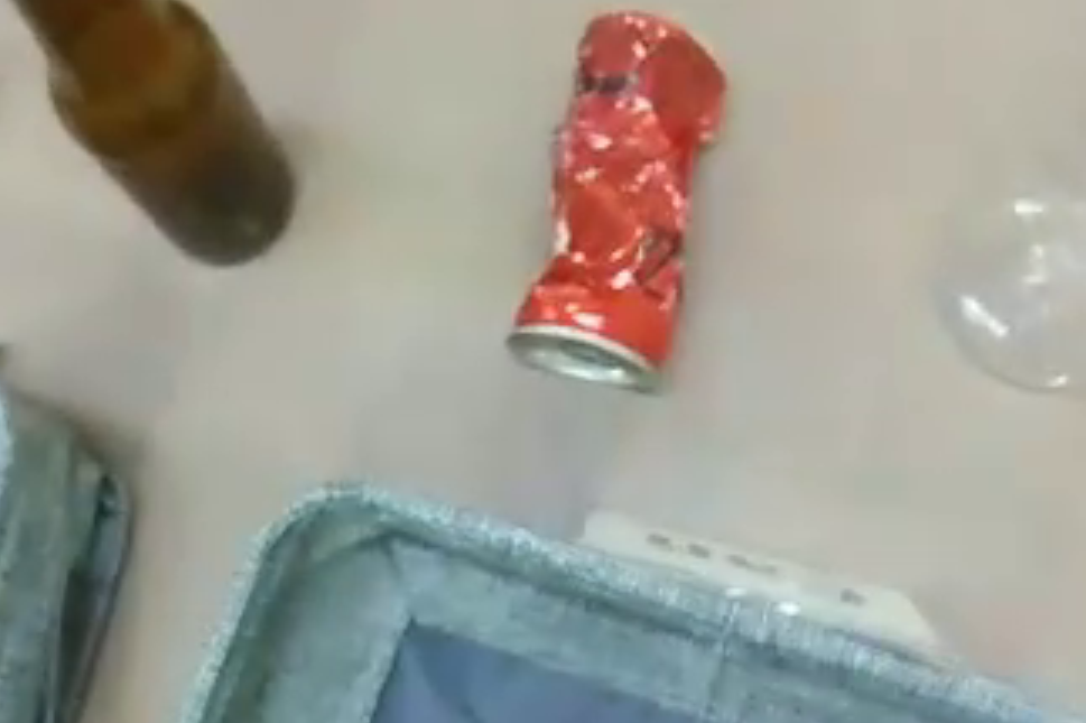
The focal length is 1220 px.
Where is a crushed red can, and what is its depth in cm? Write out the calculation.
Location: (613, 200)
Edges: (552, 181), (690, 212)
Span in pixels = √((690 − 552)² + (212 − 181)²) = 141 px
Actual span ≈ 4.7 cm
Depth = focal length × actual span / span in pixels = 1220 × 4.7 / 141 = 40.7 cm
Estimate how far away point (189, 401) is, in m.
0.439
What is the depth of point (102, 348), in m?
0.448
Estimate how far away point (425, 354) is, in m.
0.427
